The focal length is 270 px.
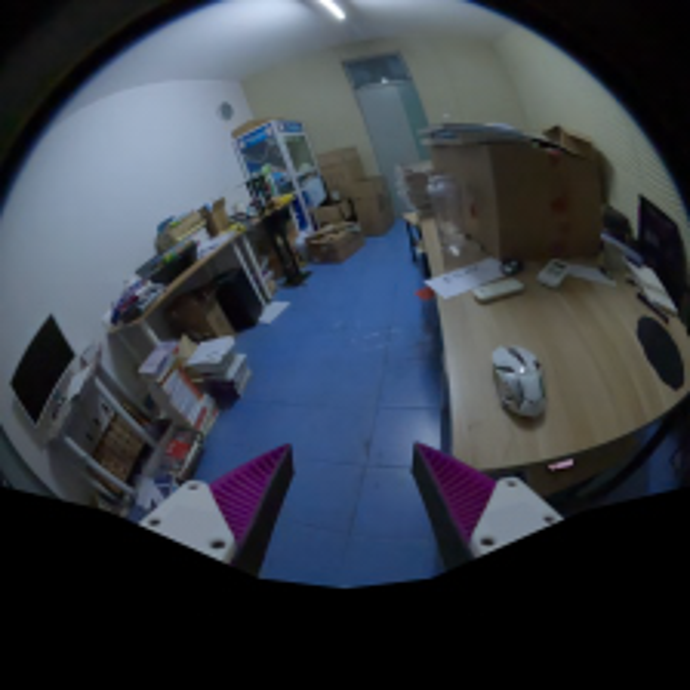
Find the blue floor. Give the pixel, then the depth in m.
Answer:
(346, 371), 1.498 m

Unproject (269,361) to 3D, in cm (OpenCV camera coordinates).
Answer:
(-50.9, 11.8, 175.8)

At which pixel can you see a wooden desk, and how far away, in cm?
(543, 432), 25.7 cm

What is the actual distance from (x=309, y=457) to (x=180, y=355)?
1034 millimetres

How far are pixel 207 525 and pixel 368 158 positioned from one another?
4.057 meters

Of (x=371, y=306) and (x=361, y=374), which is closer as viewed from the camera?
(x=361, y=374)

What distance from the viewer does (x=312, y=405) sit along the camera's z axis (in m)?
1.372

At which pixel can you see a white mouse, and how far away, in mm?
(519,380), 286 mm

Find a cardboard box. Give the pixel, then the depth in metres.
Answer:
(515,192), 0.448 metres

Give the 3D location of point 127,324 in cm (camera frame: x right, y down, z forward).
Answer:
(-124.7, -11.0, 115.7)

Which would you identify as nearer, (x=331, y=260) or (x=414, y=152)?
(x=331, y=260)

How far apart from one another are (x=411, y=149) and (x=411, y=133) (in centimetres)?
24.7

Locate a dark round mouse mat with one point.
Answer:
(663, 349)

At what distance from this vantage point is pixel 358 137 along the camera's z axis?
2919mm

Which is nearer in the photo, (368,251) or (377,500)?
(377,500)

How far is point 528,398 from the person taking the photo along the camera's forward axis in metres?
0.271

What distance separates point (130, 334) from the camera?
1.436m

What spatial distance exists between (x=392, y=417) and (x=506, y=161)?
1089 millimetres

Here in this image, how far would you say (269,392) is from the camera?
1.530 m

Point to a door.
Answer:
[383,140]

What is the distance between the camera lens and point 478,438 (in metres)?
0.290

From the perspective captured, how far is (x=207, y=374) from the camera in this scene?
146.9 centimetres

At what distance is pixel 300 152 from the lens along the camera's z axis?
2995mm
